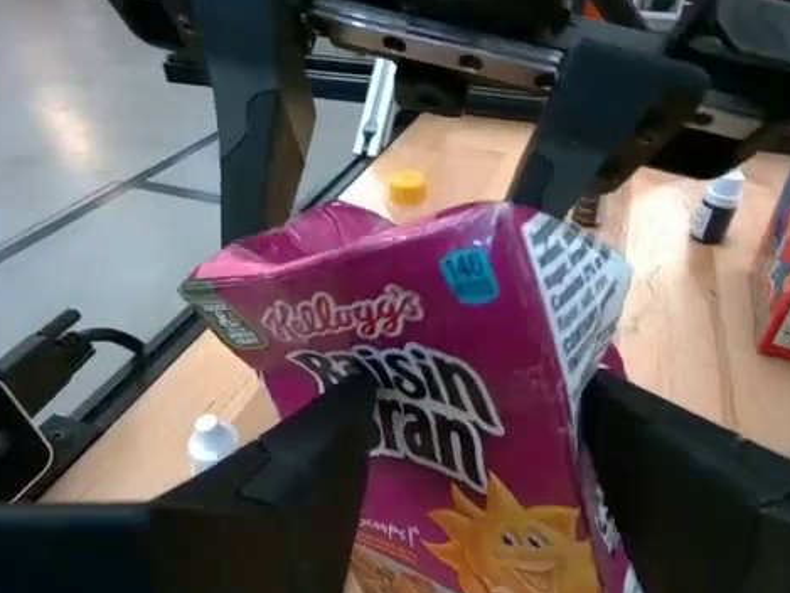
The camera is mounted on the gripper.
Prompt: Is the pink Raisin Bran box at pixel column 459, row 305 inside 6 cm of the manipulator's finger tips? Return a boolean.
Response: True

